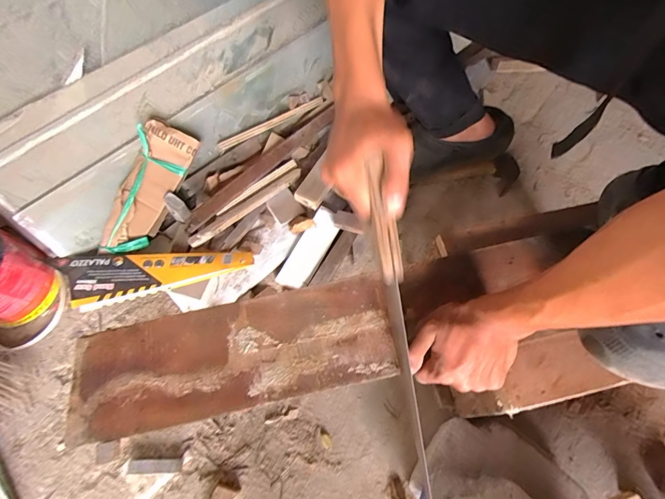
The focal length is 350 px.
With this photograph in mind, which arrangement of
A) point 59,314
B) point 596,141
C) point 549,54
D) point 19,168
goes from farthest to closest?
point 596,141
point 59,314
point 19,168
point 549,54

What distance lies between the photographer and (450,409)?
54.6 cm

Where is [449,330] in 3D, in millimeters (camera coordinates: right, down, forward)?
(120, 83, 359)

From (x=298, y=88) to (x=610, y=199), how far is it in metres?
0.644

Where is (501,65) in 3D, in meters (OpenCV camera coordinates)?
(0.429, -0.466, 0.887)

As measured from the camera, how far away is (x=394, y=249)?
319 millimetres

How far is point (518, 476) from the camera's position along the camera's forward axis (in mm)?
467

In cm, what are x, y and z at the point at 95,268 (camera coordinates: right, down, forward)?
(-42.3, 3.4, 62.3)

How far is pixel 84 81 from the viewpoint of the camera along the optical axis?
598mm

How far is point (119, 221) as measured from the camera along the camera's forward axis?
2.100 ft

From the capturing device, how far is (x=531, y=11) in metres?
0.365

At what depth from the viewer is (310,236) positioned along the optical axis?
0.696 metres

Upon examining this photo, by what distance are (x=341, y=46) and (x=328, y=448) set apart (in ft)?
1.819

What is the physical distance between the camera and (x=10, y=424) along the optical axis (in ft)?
1.843

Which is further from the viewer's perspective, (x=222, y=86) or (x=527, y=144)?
(x=527, y=144)

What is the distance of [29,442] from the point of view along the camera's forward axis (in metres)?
0.557

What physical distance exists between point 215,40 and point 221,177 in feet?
0.898

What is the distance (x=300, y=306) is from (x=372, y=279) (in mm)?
94

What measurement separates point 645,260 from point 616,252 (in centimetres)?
1.9

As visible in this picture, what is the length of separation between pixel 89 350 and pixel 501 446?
21.60 inches

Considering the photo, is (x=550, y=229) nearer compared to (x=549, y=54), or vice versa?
(x=549, y=54)

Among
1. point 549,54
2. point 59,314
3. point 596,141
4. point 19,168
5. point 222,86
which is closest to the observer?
point 549,54

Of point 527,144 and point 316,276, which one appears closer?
point 316,276
